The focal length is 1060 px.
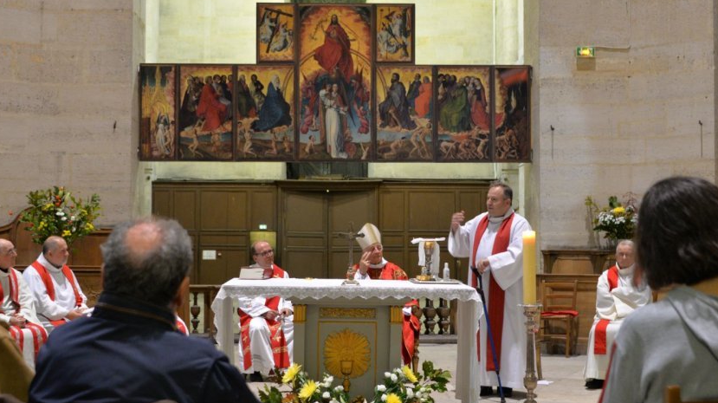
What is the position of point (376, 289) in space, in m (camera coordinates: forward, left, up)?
(6.99, -0.11, -0.58)

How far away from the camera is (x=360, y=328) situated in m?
7.28

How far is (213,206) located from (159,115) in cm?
390

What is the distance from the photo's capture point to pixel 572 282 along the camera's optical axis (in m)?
12.8

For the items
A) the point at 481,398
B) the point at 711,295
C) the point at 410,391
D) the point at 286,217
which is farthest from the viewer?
the point at 286,217

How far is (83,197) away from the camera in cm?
1356

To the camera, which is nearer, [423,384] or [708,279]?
[708,279]

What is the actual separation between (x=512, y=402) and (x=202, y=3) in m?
11.7

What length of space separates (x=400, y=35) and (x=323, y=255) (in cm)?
484

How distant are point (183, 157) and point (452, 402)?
261 inches

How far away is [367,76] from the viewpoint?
14290mm

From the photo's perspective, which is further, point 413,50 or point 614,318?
point 413,50

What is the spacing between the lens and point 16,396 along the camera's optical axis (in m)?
2.58

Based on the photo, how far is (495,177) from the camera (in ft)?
59.2

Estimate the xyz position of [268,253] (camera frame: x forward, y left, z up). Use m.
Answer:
(10.41, 0.89, -0.51)

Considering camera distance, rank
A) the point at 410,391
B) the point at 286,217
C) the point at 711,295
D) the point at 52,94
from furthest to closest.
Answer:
the point at 286,217 > the point at 52,94 > the point at 410,391 > the point at 711,295

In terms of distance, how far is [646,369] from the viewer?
8.25 feet

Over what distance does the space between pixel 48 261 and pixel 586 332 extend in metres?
6.65

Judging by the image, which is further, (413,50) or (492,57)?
(492,57)

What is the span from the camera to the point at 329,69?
14.3 meters

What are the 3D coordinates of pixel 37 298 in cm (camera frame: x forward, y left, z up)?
(928, 283, -85)

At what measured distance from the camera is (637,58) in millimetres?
13779

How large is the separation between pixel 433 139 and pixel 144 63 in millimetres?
4032
